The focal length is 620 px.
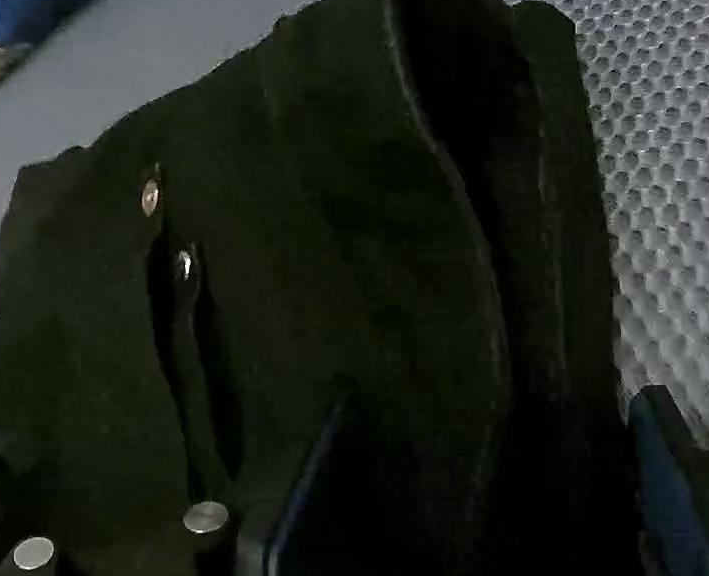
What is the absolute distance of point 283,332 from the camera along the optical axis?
13.7 centimetres

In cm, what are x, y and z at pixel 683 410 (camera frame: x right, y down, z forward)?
(6.6, 2.6, 11.2)

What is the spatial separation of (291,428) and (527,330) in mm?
55

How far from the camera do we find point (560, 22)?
5.97 inches

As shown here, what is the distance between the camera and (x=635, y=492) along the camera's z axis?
0.351 ft

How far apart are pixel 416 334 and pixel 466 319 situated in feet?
0.036

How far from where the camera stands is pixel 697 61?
0.435 ft

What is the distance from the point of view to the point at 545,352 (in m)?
0.115

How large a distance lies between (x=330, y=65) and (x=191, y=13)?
23.3 centimetres

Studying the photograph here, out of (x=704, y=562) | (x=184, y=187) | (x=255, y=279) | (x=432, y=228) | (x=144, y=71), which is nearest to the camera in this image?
(x=704, y=562)

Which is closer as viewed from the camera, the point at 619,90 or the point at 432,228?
the point at 432,228

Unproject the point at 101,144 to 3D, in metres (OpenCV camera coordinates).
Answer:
(-0.092, -0.048, 0.203)

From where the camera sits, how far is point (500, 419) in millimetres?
107

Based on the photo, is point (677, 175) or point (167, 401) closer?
point (677, 175)

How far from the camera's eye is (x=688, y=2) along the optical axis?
139 millimetres

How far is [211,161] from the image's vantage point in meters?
0.157

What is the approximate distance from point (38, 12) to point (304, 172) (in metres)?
0.442

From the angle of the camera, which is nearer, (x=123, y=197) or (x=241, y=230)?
(x=241, y=230)

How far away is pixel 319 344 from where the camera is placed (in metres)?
0.130

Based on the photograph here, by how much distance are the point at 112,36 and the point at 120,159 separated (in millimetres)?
229

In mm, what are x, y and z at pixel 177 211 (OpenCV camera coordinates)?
(-49, -20, 165)

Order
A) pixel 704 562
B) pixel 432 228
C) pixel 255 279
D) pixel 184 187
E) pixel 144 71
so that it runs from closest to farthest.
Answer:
pixel 704 562 < pixel 432 228 < pixel 255 279 < pixel 184 187 < pixel 144 71

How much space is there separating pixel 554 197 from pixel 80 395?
0.513 feet
